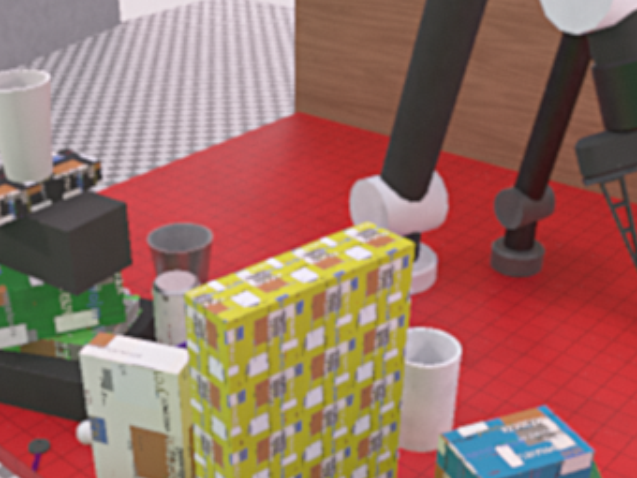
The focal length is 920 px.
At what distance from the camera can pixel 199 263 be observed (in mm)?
1208

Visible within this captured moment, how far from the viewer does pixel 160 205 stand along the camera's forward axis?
1540 millimetres

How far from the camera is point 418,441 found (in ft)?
3.211

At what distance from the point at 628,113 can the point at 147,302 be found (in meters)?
0.593

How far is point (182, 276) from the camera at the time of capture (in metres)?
1.046

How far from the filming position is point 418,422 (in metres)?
0.968

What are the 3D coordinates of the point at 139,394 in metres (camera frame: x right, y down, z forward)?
(-0.166, 0.144, 0.838)

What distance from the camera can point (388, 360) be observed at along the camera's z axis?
0.816 m

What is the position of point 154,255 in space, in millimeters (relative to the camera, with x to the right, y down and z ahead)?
(-216, 22, 1204)

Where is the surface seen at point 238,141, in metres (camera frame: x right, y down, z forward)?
(-0.157, -0.186, 1.805)

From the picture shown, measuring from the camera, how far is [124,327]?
42.38 inches

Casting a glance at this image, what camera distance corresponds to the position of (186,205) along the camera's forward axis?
1.541 metres

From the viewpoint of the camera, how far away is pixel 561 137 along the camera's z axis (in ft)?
4.052
